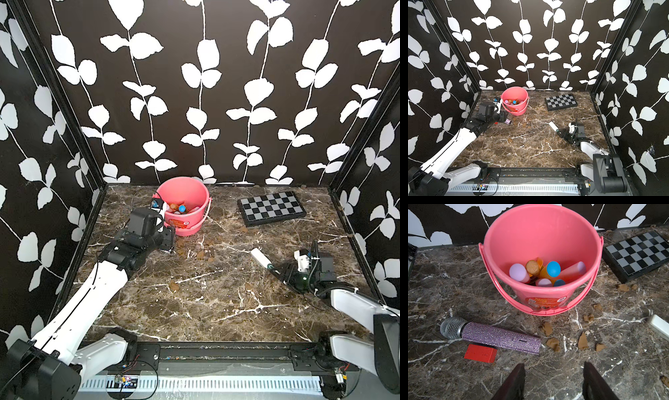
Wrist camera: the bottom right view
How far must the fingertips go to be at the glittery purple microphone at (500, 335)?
8.4 inches
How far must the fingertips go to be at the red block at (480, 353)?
9.5 inches
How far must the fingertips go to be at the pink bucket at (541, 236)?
11.4 inches
